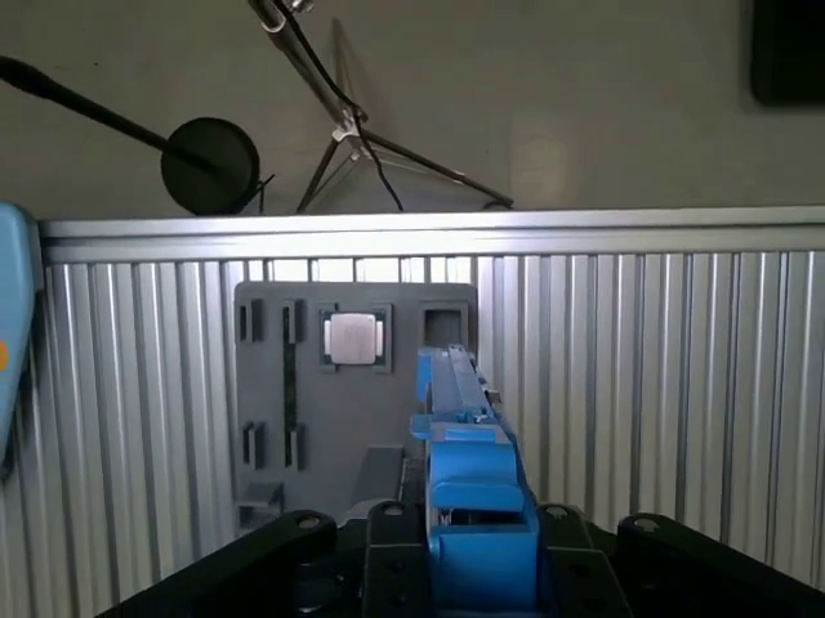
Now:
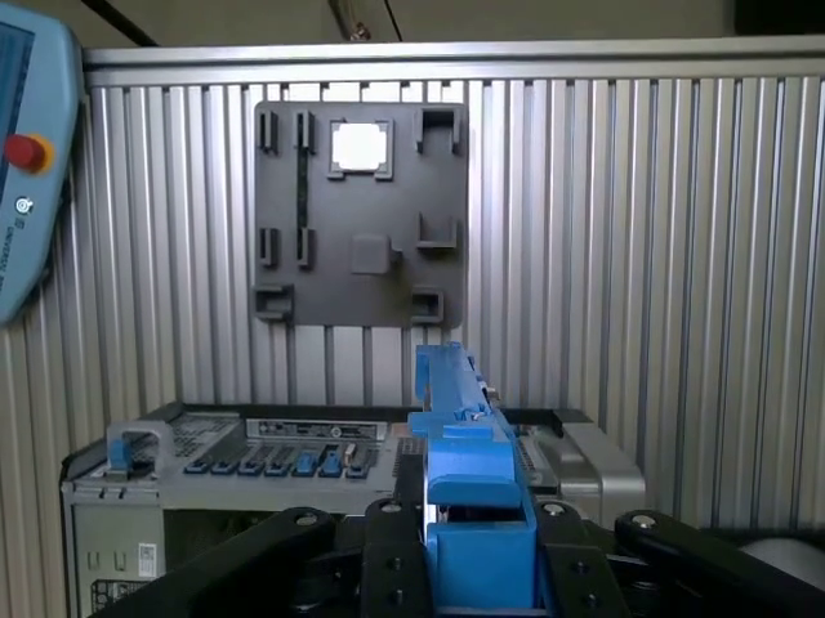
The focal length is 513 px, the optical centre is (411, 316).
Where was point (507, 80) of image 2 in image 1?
[520, 255]
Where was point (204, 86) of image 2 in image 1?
[177, 262]
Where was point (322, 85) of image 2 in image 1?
[311, 261]
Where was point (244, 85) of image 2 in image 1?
[222, 261]
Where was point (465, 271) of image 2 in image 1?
hidden
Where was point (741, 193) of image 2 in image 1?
[785, 380]
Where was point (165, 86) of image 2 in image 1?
[134, 263]
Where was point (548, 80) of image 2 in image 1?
[567, 255]
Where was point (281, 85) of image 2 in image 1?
[264, 261]
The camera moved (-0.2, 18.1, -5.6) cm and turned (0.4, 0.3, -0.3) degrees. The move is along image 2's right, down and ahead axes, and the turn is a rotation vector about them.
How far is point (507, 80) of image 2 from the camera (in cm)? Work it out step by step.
In image 1: (520, 255)
Lens distortion: small
Without the rotation = (520, 255) rotated by (-0.4, -0.3, 0.3) degrees = (517, 259)
Disparity in y = 259 - 80 = 179 px
Pixels from centre = 259 - 316 = -57 px
Depth = (focal length * move down - pixels from centre * move ahead) / disparity = (513 * 18.1 - (-57) * (-5.6)) / 179 = (9285.3 - 319.2) / 179 = 8966.1 / 179 = 50.1 cm
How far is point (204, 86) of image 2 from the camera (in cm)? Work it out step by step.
In image 1: (177, 262)
Lens distortion: small
Without the rotation = (177, 262) rotated by (-0.4, -0.3, 0.3) degrees = (174, 264)
Disparity in y = 264 - 86 = 178 px
Pixels from centre = 264 - 316 = -52 px
Depth = (focal length * move down - pixels from centre * move ahead) / disparity = (513 * 18.1 - (-52) * (-5.6)) / 178 = (9285.3 - 291.2) / 178 = 8994.1 / 178 = 50.5 cm
